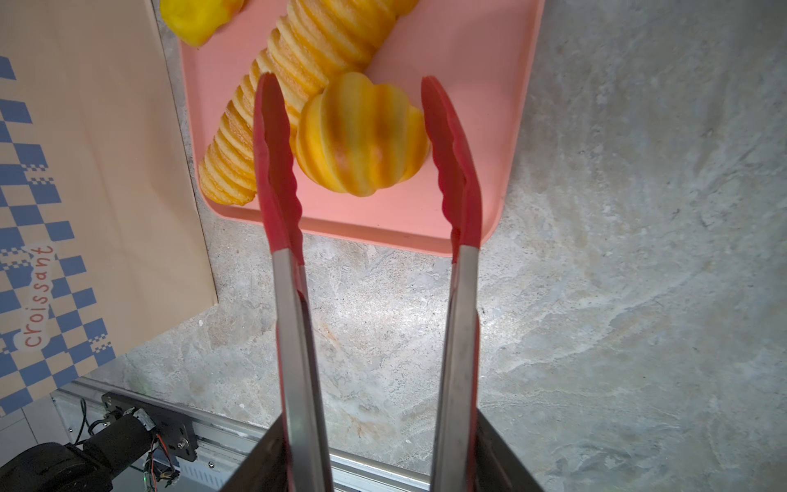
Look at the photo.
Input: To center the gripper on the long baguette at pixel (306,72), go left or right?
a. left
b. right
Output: a.
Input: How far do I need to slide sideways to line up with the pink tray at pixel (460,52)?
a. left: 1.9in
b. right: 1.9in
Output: b.
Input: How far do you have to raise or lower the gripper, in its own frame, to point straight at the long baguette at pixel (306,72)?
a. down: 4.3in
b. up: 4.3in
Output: b.
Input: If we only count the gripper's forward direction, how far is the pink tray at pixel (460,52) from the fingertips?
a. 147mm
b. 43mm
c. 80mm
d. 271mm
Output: a.
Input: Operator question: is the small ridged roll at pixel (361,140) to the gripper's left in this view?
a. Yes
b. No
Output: a.
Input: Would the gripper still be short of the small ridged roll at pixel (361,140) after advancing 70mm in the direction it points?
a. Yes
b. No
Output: a.
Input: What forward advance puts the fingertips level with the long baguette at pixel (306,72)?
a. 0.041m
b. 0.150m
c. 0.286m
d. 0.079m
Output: b.
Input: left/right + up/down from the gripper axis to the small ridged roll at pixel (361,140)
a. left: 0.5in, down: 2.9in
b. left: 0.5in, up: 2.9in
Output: b.
